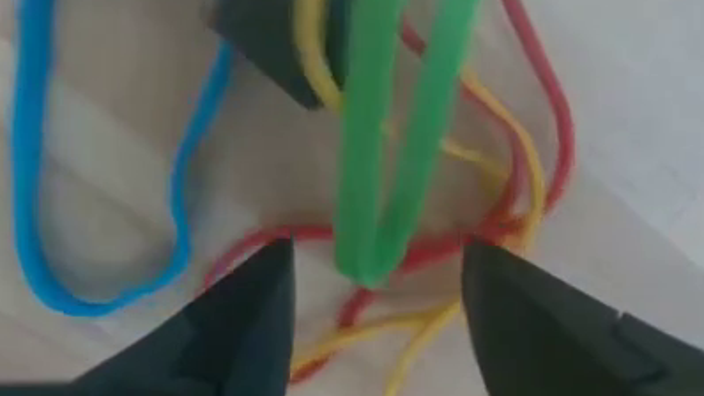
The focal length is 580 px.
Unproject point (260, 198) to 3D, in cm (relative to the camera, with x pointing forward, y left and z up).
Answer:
(11.0, 1.8, 0.0)

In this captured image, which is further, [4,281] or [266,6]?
[4,281]

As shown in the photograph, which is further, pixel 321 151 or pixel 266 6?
pixel 321 151

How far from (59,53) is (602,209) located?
0.11 meters

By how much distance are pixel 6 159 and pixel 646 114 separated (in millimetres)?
123

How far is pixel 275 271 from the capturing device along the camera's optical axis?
0.279ft

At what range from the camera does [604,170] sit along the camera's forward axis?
0.12m

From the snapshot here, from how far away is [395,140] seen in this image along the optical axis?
0.344 ft

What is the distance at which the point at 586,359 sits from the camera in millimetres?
64

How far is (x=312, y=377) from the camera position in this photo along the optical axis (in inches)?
5.00

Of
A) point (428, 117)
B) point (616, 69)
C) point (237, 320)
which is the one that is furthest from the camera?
point (616, 69)

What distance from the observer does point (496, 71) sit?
10.9 cm

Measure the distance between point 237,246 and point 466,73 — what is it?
0.06m

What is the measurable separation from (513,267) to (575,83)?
44 mm

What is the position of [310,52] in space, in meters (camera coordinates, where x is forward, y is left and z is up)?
(0.078, 0.006, 0.020)

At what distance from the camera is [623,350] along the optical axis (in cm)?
6.5

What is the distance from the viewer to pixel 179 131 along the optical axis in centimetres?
10.3

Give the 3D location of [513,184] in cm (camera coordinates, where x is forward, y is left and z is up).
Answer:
(11.5, -3.2, 0.3)

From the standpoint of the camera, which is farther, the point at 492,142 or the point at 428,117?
the point at 492,142

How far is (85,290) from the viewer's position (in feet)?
0.36

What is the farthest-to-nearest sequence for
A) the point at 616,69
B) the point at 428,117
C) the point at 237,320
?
the point at 616,69 > the point at 428,117 > the point at 237,320
